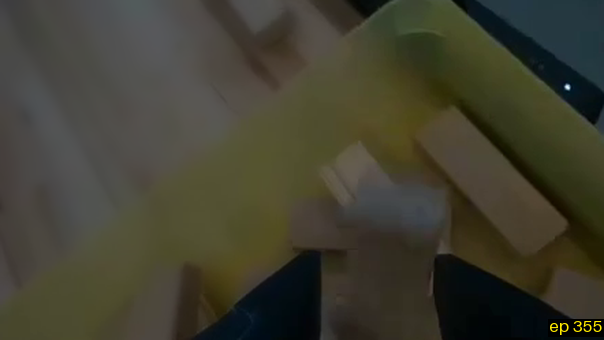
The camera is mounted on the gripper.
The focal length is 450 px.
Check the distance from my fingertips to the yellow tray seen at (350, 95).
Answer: 4 inches.
